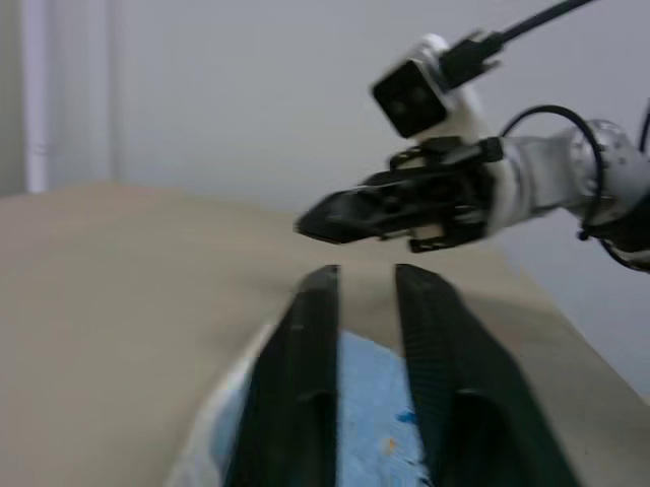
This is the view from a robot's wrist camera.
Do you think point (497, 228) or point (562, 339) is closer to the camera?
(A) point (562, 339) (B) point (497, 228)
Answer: (B) point (497, 228)
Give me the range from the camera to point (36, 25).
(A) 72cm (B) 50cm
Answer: (A) 72cm
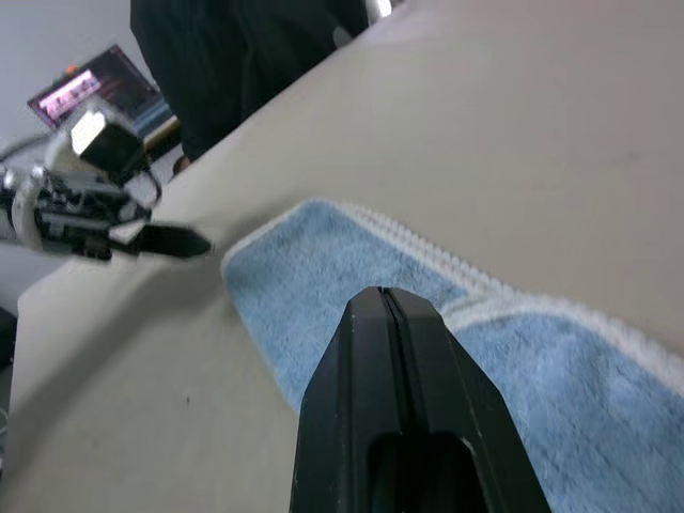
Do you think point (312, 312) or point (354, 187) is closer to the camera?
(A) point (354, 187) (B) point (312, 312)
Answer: (B) point (312, 312)
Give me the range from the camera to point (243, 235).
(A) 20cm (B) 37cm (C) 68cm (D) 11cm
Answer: (B) 37cm
